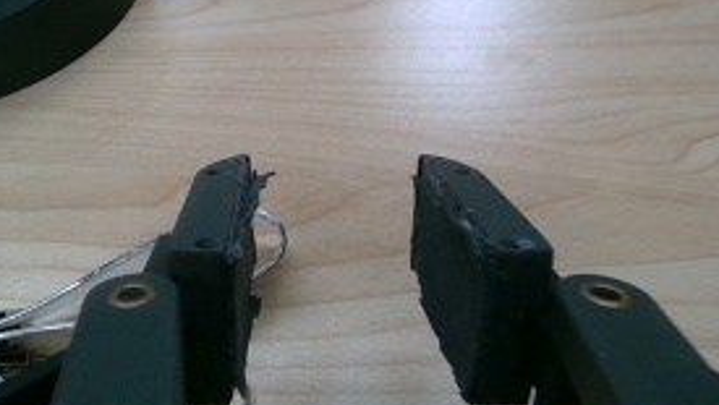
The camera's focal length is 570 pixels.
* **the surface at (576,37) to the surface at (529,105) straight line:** 42 millimeters.
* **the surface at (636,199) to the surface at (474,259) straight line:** 113 millimeters.
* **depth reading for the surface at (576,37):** 216 millimeters.
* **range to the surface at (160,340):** 60 millimeters.
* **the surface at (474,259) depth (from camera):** 78 millimeters.
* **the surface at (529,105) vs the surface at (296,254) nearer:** The surface at (296,254).
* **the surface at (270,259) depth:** 158 millimeters.
